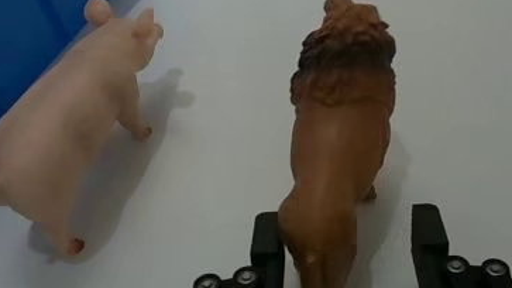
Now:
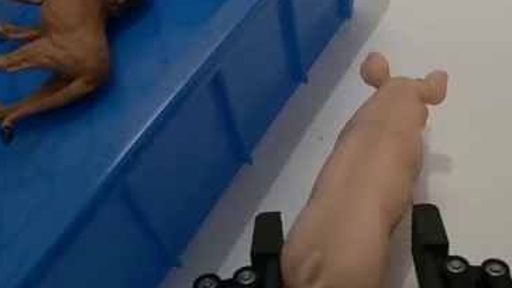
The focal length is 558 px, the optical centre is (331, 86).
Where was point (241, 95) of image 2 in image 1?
out of view
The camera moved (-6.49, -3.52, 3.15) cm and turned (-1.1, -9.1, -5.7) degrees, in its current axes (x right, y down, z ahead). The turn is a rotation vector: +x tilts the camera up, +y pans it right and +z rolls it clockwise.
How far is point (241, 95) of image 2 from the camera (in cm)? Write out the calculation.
Match in image 1: out of view, so can't triangulate
Depth by eye ≈ 20.0 cm
